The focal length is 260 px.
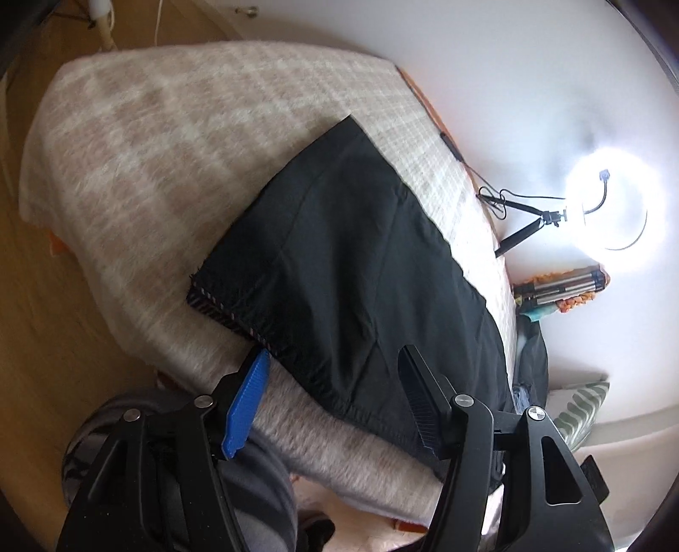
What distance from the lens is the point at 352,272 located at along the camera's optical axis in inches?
6.70

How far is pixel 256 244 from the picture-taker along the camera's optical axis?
127 millimetres

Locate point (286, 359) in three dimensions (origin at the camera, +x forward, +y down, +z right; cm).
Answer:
(13.1, 4.0, -2.6)

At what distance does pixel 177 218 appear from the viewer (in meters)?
0.112

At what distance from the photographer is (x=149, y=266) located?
0.326 feet

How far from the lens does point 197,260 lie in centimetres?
11.6

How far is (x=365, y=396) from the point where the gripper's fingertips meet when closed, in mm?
53

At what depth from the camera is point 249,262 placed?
12.4 centimetres

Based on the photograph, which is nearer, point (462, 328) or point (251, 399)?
point (251, 399)

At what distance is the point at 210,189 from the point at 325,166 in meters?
0.084

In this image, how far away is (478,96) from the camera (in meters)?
0.409

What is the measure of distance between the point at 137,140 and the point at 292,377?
16.4cm

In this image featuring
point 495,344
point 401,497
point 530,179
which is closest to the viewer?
point 401,497

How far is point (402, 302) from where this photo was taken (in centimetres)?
20.3

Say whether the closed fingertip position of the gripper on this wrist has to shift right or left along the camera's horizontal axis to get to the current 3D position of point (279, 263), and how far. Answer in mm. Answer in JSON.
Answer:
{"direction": "left", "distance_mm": 29}

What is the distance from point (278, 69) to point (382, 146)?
13.6 centimetres

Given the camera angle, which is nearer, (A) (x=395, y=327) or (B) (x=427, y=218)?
(A) (x=395, y=327)

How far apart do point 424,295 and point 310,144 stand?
0.522ft

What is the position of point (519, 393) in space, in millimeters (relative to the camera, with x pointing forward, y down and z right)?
(520, 291, 485)

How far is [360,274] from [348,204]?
0.052m

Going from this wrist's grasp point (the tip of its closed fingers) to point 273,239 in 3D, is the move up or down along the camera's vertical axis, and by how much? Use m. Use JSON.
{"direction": "up", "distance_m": 0.058}

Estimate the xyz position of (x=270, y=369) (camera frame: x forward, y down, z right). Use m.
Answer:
(0.134, 0.047, -0.035)

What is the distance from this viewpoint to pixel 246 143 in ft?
0.474

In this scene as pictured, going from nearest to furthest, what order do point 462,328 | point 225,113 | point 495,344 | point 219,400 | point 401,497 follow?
point 219,400 < point 225,113 < point 401,497 < point 462,328 < point 495,344

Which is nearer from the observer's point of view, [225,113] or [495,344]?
[225,113]

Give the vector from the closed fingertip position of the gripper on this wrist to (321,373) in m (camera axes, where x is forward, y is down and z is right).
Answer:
(0.010, 0.015, -0.008)

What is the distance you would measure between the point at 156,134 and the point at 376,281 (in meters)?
0.174
